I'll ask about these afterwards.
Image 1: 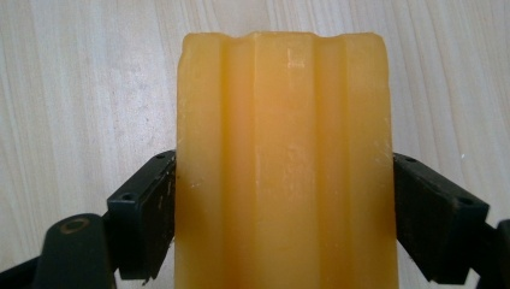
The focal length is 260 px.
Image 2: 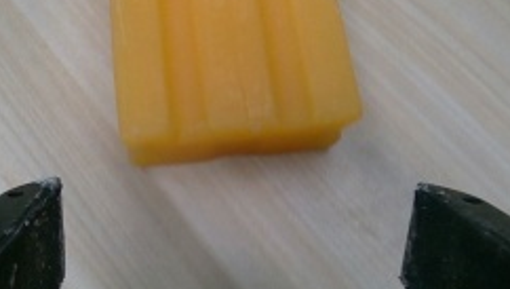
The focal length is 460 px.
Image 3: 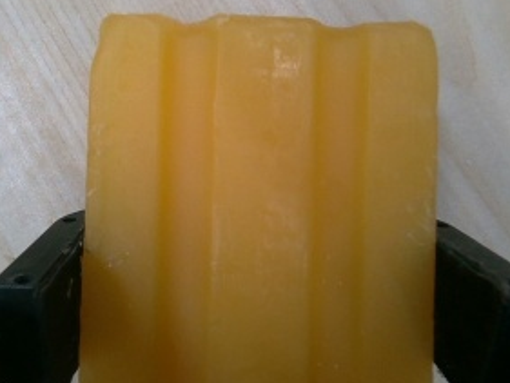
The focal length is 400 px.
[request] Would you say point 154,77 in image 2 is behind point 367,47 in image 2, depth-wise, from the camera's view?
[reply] No.
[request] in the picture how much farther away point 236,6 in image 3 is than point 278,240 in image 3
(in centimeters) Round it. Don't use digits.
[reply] Four centimetres.
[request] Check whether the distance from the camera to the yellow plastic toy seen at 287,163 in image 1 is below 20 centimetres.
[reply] Yes.
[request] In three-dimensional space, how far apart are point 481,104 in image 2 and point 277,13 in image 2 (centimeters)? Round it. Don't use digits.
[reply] Nine centimetres.
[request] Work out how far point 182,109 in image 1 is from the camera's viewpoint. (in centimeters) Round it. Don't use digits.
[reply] Eight centimetres.
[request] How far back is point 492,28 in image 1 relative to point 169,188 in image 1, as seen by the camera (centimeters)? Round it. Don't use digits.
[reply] Ten centimetres.
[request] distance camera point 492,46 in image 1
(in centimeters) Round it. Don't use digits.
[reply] Seventeen centimetres.
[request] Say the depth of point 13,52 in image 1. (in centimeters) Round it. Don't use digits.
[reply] Seventeen centimetres.
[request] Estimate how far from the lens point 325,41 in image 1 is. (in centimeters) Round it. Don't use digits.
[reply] Eight centimetres.
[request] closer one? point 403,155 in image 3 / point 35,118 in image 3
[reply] Point 403,155 in image 3.
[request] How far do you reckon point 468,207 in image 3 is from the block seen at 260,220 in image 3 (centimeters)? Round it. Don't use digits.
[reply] Eight centimetres.
